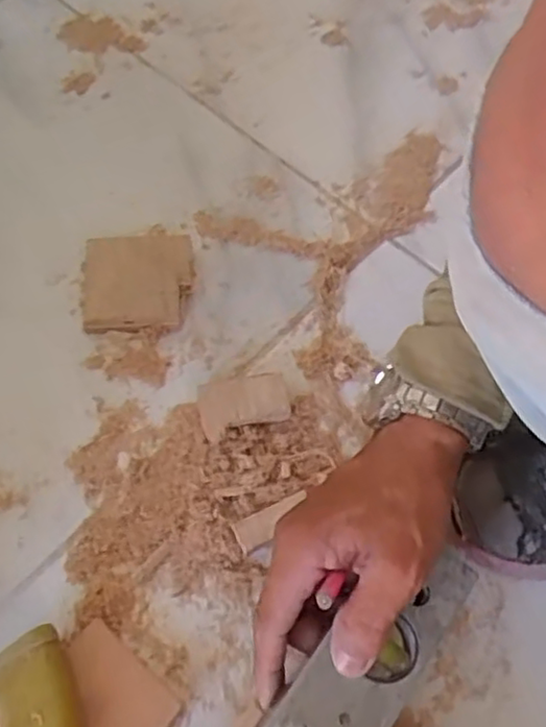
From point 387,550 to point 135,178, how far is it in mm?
370

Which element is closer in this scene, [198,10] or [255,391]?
[255,391]

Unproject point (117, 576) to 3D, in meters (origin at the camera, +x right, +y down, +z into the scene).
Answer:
(-0.095, 0.131, 0.422)

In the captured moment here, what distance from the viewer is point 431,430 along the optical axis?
0.352 meters

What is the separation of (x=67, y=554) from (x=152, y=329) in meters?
0.163

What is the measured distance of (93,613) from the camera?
16.19 inches

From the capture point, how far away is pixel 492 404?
35.8cm

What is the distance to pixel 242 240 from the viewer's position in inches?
21.09

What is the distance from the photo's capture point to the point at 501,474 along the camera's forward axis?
0.430 m

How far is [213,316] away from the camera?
50.9 centimetres

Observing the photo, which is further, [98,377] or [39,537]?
[98,377]

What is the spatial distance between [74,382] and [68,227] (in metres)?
0.126

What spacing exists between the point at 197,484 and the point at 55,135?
1.055 feet

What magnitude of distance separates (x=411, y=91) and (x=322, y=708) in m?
0.502

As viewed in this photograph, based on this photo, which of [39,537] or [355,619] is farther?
[39,537]

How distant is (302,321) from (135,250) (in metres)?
0.132

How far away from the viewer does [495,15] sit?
65.6cm

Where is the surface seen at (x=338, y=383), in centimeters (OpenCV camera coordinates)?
(4.6, 1.4, 49.0)

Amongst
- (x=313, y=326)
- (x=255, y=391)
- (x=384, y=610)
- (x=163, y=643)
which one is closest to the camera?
(x=384, y=610)

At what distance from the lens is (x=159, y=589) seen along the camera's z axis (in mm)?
422

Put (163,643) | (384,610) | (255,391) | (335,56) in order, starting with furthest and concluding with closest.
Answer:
1. (335,56)
2. (255,391)
3. (163,643)
4. (384,610)

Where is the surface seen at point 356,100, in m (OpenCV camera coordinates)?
(0.071, -0.224, 0.607)

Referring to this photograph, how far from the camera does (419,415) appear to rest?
0.355 m
